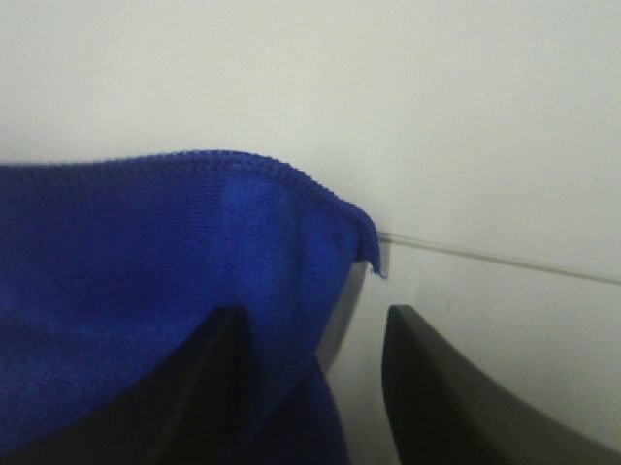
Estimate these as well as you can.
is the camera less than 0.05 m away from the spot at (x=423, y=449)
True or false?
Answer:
false
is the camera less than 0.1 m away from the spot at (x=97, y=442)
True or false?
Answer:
true
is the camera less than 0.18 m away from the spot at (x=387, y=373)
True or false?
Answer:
true
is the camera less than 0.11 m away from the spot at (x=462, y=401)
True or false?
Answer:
true
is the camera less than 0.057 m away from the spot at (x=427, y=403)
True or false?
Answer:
false
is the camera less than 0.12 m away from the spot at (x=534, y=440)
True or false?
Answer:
true
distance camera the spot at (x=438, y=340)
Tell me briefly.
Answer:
It's about 0.099 m away.
